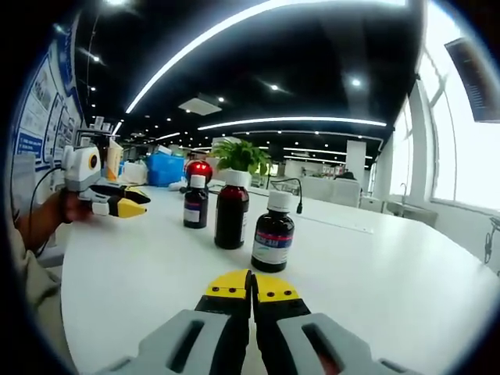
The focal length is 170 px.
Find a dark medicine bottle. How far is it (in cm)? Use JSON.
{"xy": [275, 228], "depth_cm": 17.9}
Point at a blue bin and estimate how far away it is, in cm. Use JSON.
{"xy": [166, 167], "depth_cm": 68.1}
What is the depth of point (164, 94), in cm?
329.7
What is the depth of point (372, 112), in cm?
283.2
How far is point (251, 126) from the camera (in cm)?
505.9
